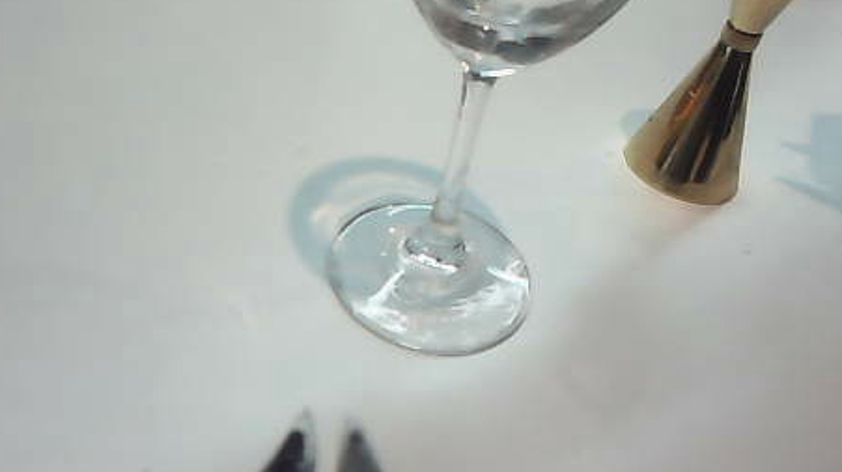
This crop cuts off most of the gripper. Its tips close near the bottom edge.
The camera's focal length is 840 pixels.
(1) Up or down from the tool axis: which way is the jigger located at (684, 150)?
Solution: down
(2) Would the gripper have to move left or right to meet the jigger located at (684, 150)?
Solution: right
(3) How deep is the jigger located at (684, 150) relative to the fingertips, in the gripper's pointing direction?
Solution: ~25.2 cm
